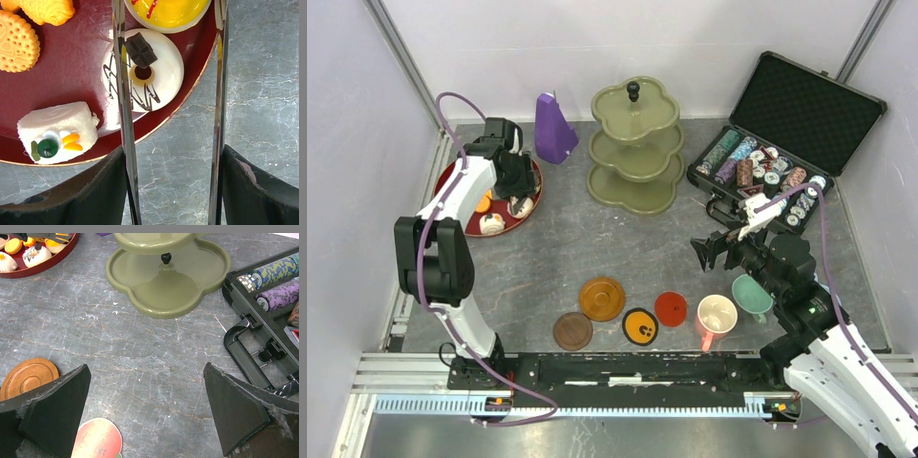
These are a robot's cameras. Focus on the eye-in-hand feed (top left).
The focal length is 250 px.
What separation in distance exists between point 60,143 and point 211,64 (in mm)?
143

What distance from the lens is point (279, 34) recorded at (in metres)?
0.208

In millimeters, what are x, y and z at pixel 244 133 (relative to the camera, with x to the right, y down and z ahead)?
(98, 22, 246)

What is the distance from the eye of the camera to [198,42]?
205mm

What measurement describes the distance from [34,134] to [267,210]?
17.6cm

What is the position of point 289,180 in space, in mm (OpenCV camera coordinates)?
(161, 78, 266)

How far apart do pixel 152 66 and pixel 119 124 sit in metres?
0.075

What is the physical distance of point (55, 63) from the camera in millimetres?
224

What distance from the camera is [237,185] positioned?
9.8cm

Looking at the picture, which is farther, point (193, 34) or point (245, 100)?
point (245, 100)

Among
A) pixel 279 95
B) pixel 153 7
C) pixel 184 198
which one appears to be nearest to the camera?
pixel 153 7

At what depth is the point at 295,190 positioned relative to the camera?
7.6cm

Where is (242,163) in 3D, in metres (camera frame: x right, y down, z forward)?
(0.040, 0.022, 0.104)

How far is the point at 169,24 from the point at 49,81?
11.9 cm

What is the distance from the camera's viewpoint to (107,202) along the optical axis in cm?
10.1

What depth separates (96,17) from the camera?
0.209m

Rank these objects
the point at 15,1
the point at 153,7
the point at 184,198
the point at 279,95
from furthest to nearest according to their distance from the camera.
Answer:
the point at 184,198 → the point at 279,95 → the point at 15,1 → the point at 153,7

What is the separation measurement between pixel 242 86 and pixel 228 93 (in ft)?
0.048

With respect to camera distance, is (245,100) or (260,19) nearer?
(260,19)

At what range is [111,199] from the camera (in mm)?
106

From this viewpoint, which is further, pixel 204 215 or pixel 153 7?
pixel 204 215

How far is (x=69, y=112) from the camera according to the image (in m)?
0.211

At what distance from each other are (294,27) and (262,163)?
0.141m
